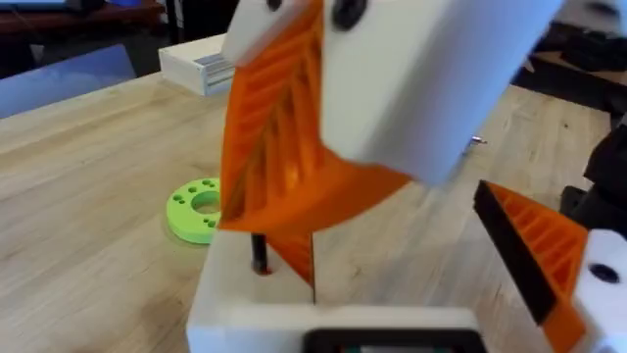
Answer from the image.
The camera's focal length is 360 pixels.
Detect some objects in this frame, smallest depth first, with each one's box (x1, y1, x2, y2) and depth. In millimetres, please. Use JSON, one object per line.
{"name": "white plastic block", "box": [187, 230, 477, 353], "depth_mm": 107}
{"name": "green plastic ring", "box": [166, 178, 220, 244], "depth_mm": 356}
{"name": "white box", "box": [159, 34, 234, 96], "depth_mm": 593}

